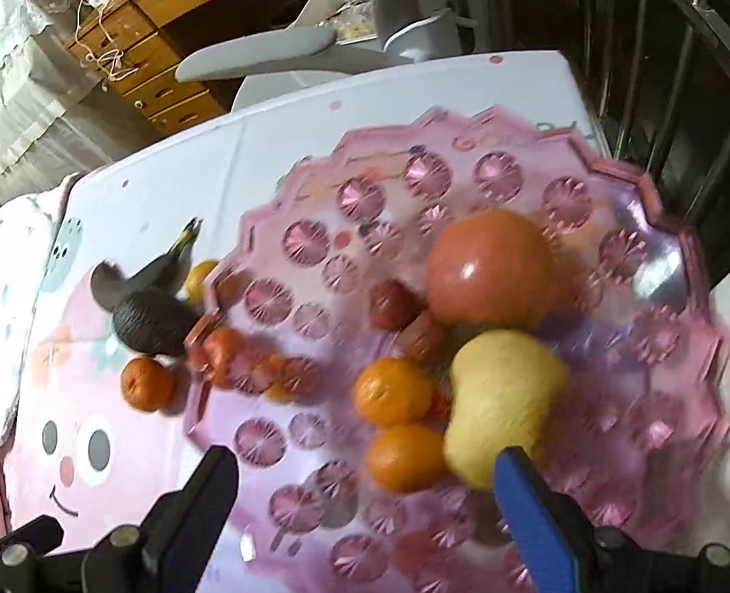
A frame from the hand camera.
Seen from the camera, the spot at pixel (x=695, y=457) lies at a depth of 124 mm.
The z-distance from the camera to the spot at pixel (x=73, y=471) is 324 mm.
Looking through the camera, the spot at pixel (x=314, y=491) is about 204 mm away.
